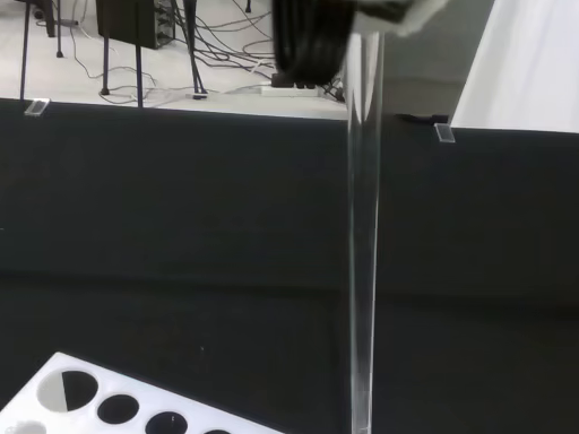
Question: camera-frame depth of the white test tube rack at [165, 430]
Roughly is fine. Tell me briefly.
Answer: Around 368 millimetres.

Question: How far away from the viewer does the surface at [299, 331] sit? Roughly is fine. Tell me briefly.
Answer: I'd say 544 millimetres.

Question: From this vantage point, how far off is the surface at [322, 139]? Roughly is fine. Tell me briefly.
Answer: 813 millimetres.

